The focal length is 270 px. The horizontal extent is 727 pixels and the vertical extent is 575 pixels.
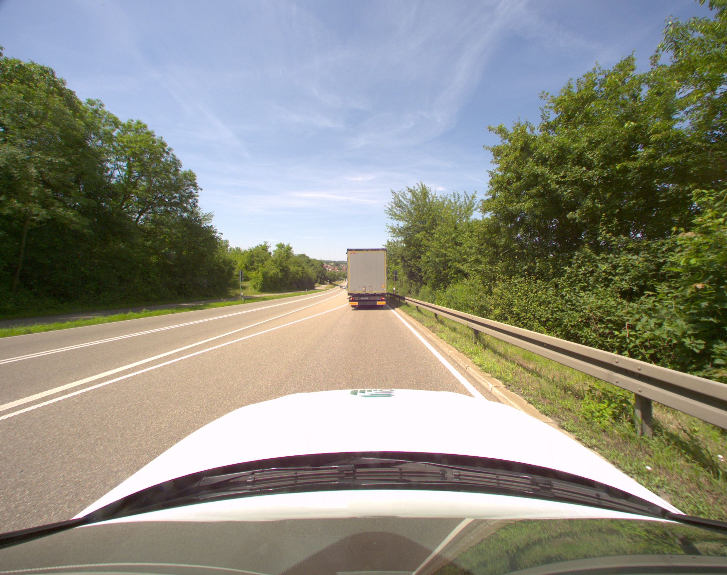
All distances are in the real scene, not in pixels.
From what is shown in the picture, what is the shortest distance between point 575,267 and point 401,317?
7671 millimetres

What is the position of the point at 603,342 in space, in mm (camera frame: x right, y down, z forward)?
(4685, 1112, 5429)

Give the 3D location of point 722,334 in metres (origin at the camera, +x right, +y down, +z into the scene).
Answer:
(4.19, 0.57, 3.22)

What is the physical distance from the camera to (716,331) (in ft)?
11.2

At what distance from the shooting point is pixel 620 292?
248 inches

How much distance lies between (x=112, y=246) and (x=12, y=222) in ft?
25.6

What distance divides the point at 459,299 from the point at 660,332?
35.4 ft

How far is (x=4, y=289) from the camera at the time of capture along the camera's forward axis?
15.3 metres

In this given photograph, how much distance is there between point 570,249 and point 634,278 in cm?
202

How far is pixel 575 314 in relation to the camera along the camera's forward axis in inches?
235

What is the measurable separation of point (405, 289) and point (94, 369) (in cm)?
2957

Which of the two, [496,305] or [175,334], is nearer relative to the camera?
[175,334]

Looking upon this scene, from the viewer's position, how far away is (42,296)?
17666mm

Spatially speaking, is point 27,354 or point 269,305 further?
point 269,305

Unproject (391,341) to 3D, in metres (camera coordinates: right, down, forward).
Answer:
(0.64, 1.51, 7.46)

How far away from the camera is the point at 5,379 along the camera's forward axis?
474 cm

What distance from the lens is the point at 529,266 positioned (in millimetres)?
8807

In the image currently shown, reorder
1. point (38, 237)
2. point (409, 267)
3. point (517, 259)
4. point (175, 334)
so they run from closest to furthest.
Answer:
point (175, 334), point (517, 259), point (38, 237), point (409, 267)

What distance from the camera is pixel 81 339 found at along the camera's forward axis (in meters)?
8.37

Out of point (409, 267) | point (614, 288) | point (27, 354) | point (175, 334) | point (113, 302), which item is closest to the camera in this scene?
point (614, 288)

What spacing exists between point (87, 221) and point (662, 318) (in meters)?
24.3

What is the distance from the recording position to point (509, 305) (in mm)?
9071

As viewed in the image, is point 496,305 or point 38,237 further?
point 38,237
